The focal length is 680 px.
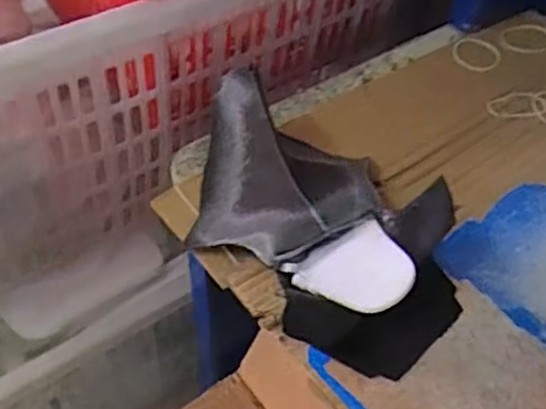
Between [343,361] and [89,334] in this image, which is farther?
[89,334]

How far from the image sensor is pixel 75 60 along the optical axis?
1.907 ft

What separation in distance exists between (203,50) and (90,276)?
303 mm

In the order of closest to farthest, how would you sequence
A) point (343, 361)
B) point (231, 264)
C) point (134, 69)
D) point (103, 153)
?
point (343, 361)
point (231, 264)
point (134, 69)
point (103, 153)

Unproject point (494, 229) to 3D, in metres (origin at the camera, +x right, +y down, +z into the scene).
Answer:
(0.175, 0.020, 0.533)

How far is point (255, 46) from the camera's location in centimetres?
71.8

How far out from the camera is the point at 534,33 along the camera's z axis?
71.0cm

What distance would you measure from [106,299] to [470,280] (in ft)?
1.524

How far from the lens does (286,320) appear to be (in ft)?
1.434

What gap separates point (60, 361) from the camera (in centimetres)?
76.3

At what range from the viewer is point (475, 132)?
61.8 centimetres

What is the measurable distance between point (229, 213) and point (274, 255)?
58 mm

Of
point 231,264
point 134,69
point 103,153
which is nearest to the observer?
point 231,264

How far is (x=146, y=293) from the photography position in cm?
80.2

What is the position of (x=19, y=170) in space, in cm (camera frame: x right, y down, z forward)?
(-24.2, -3.2, 66.6)

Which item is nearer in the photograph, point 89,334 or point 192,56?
point 192,56

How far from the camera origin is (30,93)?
0.589 meters

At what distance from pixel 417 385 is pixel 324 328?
0.241 ft

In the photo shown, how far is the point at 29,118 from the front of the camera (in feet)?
2.029

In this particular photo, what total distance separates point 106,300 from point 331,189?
389 millimetres

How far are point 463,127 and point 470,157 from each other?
0.106 ft

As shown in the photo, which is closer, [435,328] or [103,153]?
[435,328]

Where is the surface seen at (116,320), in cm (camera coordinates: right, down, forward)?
(-17.7, 13.1, 78.2)
